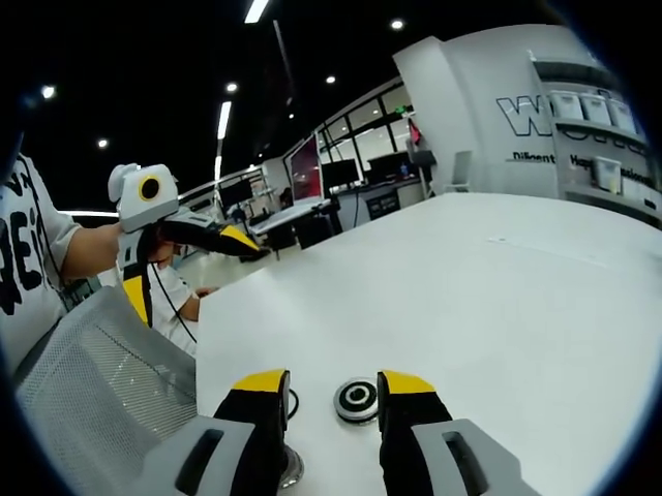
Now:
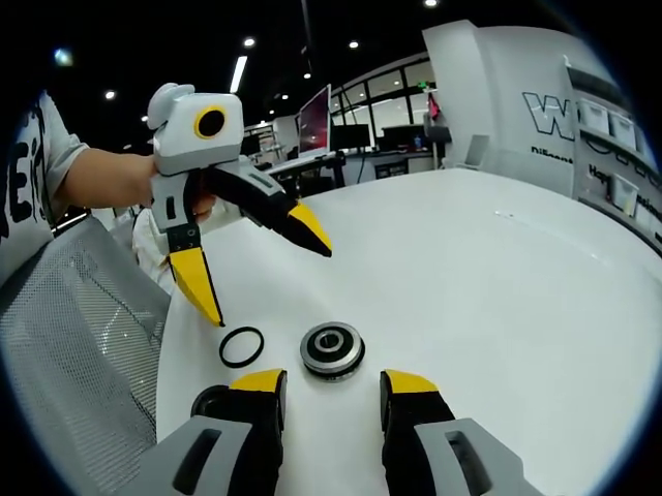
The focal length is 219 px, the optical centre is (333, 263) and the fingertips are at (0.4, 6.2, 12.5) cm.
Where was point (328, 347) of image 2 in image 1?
[356, 400]
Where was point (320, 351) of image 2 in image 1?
[349, 403]
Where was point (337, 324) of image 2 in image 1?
[363, 379]
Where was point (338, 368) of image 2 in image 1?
[364, 416]
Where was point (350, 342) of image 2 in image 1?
[374, 395]
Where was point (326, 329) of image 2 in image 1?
[354, 384]
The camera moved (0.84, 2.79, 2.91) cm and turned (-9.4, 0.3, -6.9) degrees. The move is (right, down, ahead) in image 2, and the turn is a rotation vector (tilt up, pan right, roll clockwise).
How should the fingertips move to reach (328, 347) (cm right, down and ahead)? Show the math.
Same point in image 1: (356, 400)
Lens distortion: too large to triangulate
Estimated depth: about 13.6 cm
Right of the camera: about -0.3 cm
Down from the camera: about 5.5 cm
From the fingertips = (right, down, depth) - fingertips = (-0.3, 5.5, 13.6) - (0.4, 6.2, 12.5) = (-0.7, -0.7, 1.1) cm
Between the fingers? maybe
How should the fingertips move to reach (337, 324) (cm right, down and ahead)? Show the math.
Same point in image 1: (363, 379)
Lens distortion: too large to triangulate
Estimated depth: about 15.2 cm
Right of the camera: about 0.3 cm
Down from the camera: about 4.4 cm
From the fingertips = (right, down, depth) - fingertips = (0.3, 4.4, 15.2) - (0.4, 6.2, 12.5) = (-0.1, -1.8, 2.7) cm
Between the fingers? no
